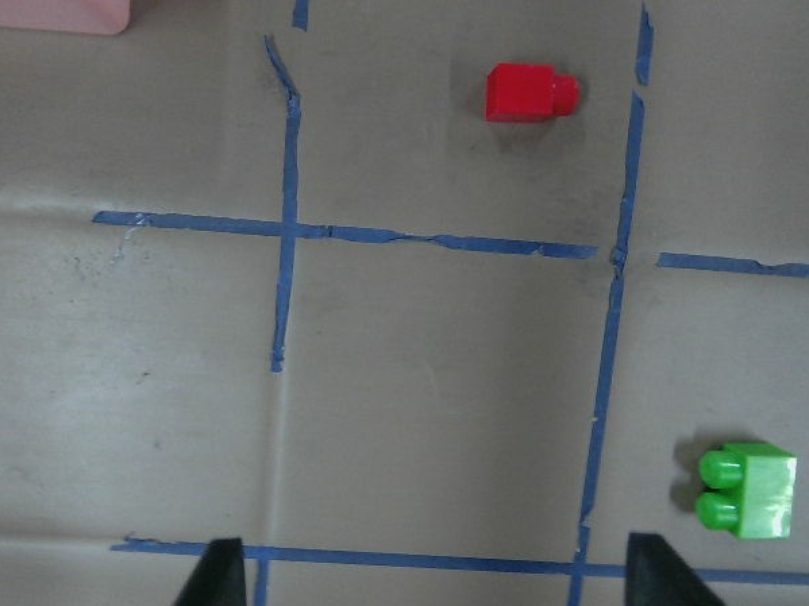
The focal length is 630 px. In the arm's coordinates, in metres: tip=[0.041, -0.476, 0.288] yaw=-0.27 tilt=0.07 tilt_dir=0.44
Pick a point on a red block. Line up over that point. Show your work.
Red block: pixel (524, 93)
Going straight down, the gripper lands at: (385, 381)
Offset right in the image ≈ 0.090 m
Offset up in the image ≈ 0.189 m
Image right, in the arm's axes = (cos(yaw), sin(yaw)) = (cos(-0.27), sin(-0.27)) = (0.964, -0.267)
Image up, in the arm's axes = (-sin(yaw), cos(yaw)) = (0.267, 0.964)
Move = offset right × image right + offset up × image up = 0.090 × (0.964, -0.267) + 0.189 × (0.267, 0.964) = (0.137, 0.158) m
Target = tip + move = (0.041, -0.476) + (0.137, 0.158) = (0.178, -0.318) m
Length of the move = √(0.137² + 0.158²) = 0.209 m
Lined up before the move (within 0.02 m)? 0.209 ≥ 0.02, so no
